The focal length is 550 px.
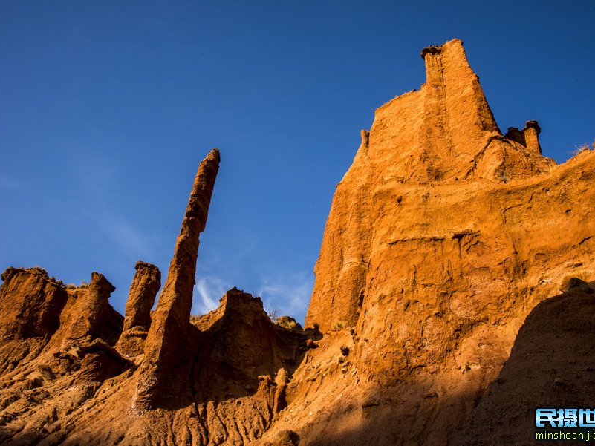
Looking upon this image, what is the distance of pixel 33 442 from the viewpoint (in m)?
20.1

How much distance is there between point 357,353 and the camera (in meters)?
18.4

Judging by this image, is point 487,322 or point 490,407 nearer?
point 490,407

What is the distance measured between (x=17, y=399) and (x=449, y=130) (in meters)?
21.7

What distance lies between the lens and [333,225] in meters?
30.0

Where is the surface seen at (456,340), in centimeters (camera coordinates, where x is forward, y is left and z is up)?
(1548, -445, -331)

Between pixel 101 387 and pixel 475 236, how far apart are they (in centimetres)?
1683

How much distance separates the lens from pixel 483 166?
68.6ft

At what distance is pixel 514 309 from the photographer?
15169 millimetres

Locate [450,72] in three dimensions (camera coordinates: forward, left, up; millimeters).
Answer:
(27562, -7626, 7515)

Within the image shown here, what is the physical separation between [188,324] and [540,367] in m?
17.8

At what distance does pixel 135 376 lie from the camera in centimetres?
2347

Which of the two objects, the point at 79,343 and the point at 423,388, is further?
the point at 79,343

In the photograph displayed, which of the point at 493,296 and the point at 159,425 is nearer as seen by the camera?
the point at 493,296

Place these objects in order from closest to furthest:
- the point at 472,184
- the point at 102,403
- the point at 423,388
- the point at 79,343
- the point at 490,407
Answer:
the point at 490,407 < the point at 423,388 < the point at 472,184 < the point at 102,403 < the point at 79,343

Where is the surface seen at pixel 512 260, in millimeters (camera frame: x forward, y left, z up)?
(15999, -6206, -1095)

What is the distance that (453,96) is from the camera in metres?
25.9

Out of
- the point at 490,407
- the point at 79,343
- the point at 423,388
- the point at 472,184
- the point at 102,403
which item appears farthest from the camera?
the point at 79,343

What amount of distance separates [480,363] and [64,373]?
1893 cm

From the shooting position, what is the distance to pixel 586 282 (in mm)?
12963

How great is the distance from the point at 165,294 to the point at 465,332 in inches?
558

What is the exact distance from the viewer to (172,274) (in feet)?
83.0

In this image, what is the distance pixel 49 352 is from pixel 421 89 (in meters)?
24.5
